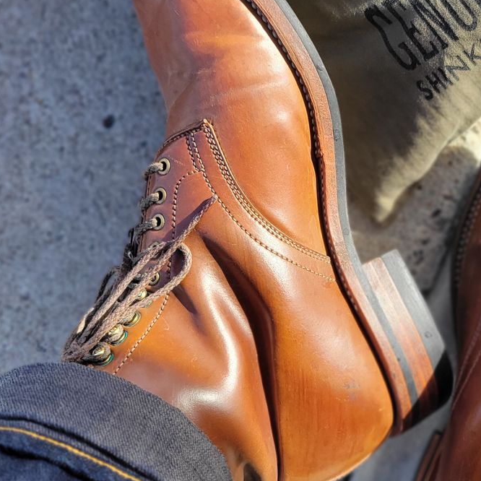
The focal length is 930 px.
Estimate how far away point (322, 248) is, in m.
0.42
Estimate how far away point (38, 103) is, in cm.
51.9
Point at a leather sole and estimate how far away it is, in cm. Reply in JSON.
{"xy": [362, 283], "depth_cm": 42.5}
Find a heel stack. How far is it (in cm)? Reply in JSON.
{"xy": [410, 341], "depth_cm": 43.1}
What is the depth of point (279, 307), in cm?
39.7
